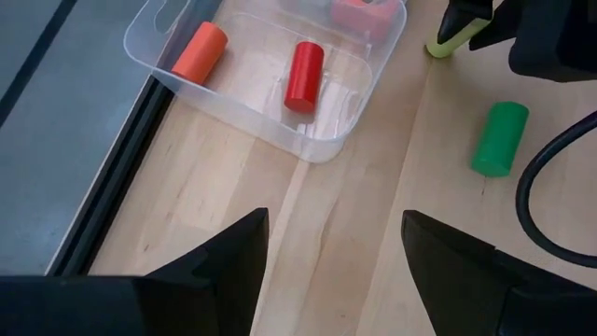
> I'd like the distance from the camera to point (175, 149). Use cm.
Point (175, 149) sits about 29.6 cm away.
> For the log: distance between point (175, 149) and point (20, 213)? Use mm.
Best guess: 1299 mm.
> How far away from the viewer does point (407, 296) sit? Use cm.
25.4 cm.
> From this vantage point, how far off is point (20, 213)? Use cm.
I'd estimate 115.1 cm.
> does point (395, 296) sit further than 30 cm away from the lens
No.
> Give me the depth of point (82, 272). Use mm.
Point (82, 272) sits about 270 mm away.
